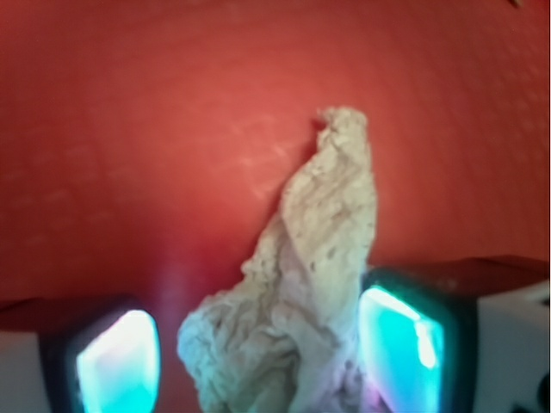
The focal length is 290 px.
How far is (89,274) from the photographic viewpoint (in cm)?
8.7

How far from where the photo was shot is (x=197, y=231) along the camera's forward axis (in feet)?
0.297

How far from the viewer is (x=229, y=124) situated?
0.092 metres

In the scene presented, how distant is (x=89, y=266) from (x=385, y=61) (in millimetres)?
121

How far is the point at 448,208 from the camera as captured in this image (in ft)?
0.319

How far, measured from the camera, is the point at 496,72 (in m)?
0.100

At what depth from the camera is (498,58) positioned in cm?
10.0

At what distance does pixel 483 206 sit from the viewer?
0.098m

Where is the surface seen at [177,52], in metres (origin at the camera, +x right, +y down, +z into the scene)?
(-0.028, -0.052, 0.091)

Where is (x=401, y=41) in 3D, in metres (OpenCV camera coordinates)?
(0.050, -0.061, 0.097)

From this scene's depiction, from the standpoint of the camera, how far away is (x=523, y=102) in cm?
10.1

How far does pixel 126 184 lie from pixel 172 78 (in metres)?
0.037

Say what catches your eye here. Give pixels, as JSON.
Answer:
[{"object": "white paper", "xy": [319, 257]}]

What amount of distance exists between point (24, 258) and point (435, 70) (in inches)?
6.08

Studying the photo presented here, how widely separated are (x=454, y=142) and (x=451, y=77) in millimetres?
24
